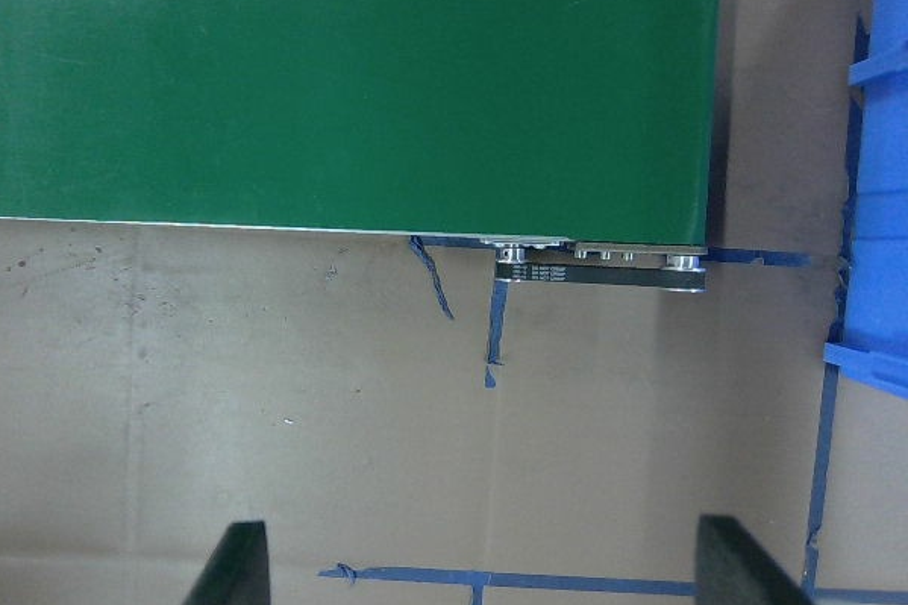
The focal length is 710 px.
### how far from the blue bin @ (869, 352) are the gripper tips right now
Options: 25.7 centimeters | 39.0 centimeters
39.0 centimeters

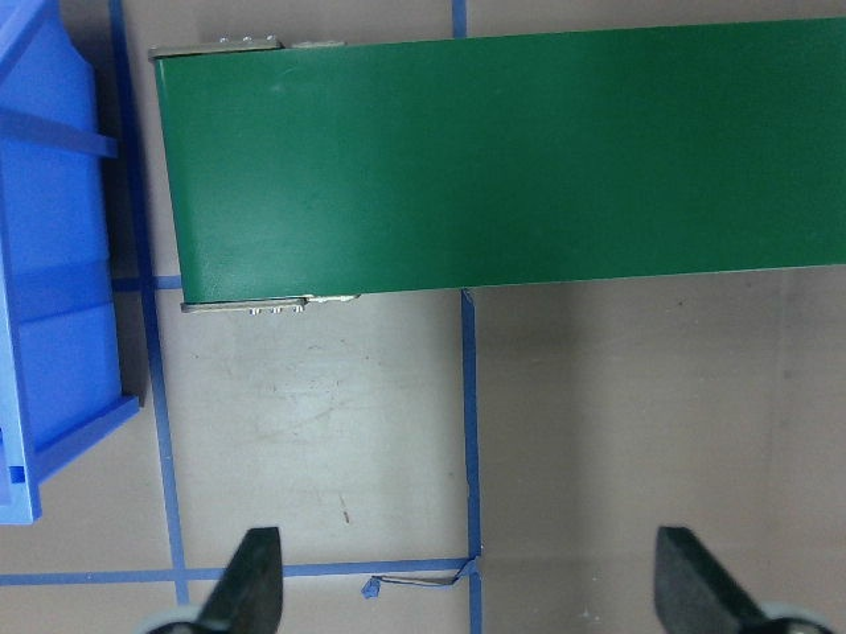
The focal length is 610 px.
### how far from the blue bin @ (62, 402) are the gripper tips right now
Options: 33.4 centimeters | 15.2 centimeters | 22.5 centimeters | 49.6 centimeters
33.4 centimeters

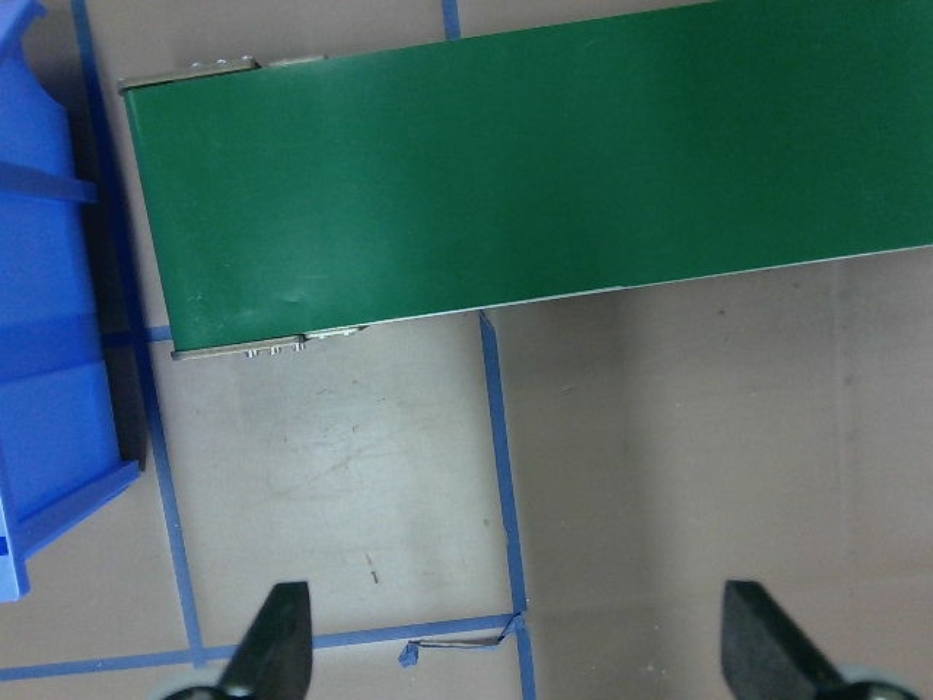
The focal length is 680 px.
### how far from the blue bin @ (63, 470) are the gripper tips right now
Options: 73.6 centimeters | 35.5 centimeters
35.5 centimeters

